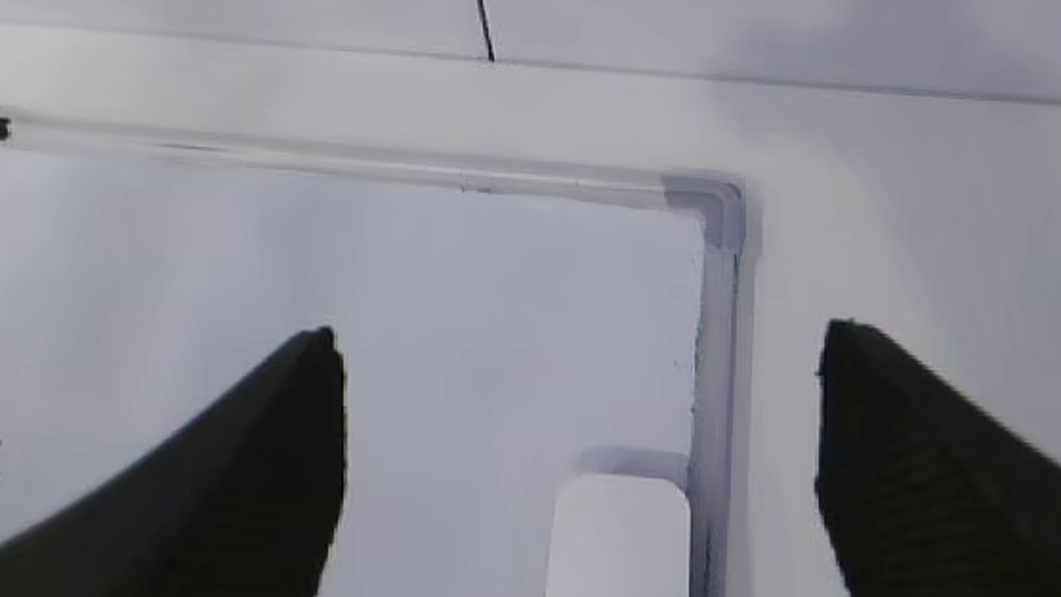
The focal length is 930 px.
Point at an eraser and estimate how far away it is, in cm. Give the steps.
Location: (617, 576)
Edge pixels: (548, 576), (688, 579)
Size in the image = √((688 - 548)² + (579 - 576)²) = 140 px
Real size ≈ 6.0 cm
Depth = focal length · real size / size in the image = 930 · 6.0 / 140 = 39.9 cm
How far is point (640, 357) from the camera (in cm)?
49.1
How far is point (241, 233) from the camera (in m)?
0.55
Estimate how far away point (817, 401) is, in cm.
48.2
